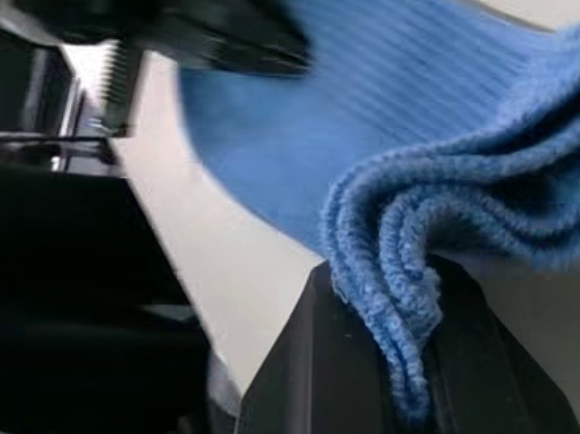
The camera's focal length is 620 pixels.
| depth to the spot at (x=49, y=33) (m) | 0.21 |
| depth to the spot at (x=490, y=322) (m) | 0.07 |
| depth to the spot at (x=386, y=232) (m) | 0.07 |
